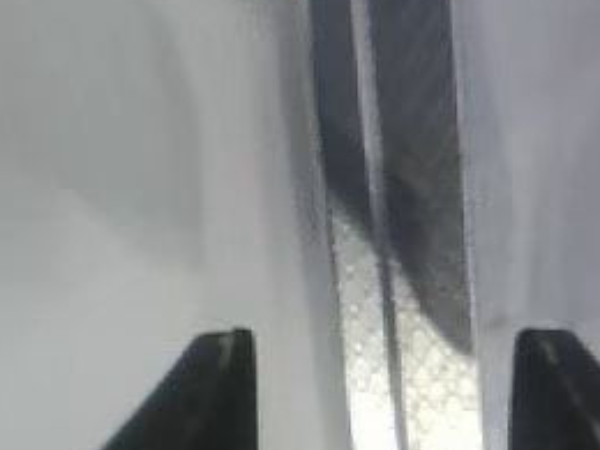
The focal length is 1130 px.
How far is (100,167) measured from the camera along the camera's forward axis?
119 millimetres

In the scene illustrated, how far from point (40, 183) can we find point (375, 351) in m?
0.042

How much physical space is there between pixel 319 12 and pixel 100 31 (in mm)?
22

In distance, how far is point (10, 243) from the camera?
0.400 ft

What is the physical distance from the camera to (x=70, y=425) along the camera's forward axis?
132 millimetres

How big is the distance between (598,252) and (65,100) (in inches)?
2.42

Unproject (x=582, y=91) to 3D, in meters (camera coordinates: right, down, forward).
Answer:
(0.031, -0.014, 0.121)

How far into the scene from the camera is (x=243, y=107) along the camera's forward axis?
4.66 inches

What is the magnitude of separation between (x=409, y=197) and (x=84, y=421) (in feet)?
0.145

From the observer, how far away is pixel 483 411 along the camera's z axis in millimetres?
136

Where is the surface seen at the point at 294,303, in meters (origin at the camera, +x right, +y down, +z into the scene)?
(-0.001, 0.009, 0.128)

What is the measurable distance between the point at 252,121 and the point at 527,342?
36 mm

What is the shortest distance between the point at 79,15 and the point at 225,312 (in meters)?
0.037

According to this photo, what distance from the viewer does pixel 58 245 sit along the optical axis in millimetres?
123

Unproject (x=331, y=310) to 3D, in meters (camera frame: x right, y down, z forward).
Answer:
(0.004, 0.010, 0.129)

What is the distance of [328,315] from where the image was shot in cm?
12.9

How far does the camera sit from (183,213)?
0.123m

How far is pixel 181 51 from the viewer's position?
0.115 m
